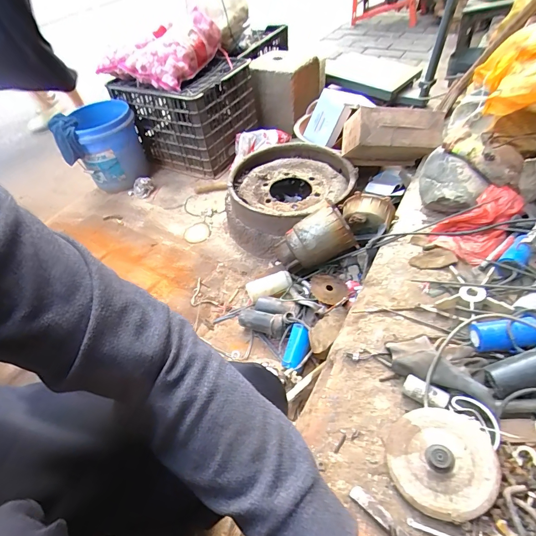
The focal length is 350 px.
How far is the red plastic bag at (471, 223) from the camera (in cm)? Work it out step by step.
Edge pixels: (449, 250), (512, 189)
Physical size ≈ 19.8 cm
Size in the image = √((512 − 449)² + (250 − 189)²) = 88 px
Depth = focal length × physical size ÷ size in the image = 350 × 19.8 ÷ 88 = 78.8 cm
